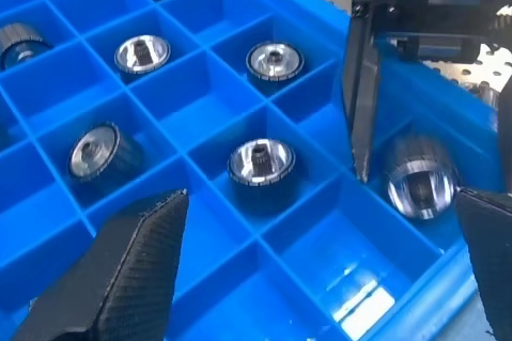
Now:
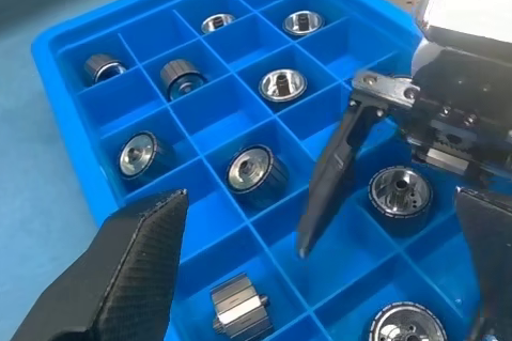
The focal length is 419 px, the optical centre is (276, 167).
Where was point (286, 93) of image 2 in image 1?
[148, 62]
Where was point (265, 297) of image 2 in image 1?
hidden
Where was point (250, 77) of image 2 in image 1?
[106, 45]
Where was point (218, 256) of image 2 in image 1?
[47, 259]
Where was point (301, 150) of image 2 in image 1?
[155, 126]
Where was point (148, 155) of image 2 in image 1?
out of view
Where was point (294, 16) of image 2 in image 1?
out of view
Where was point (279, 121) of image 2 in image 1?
[131, 93]
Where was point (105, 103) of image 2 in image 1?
out of view
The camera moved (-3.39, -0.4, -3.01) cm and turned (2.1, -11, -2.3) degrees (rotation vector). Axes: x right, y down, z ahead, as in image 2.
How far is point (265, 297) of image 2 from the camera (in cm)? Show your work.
Match in image 1: hidden, so can't triangulate
Depth ≈ 20.2 cm
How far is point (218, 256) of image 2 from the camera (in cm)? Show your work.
Match in image 1: (47, 259)
Lens distortion: small
Without the rotation = (47, 259) rotated by (-2.1, 11, 2.3) degrees = (138, 260)
Parallax in x = 138 − 218 = -80 px
Pixels from centre = 138 − 276 = -138 px
Depth = (focal length × move right − pixels from centre × move ahead) ÷ parallax = (419 × (-3.39) − (-138) × (-3.01)) ÷ (-80) = (-1420.41 − 415.38) ÷ (-80) = -1835.79 ÷ (-80) = 22.9 cm
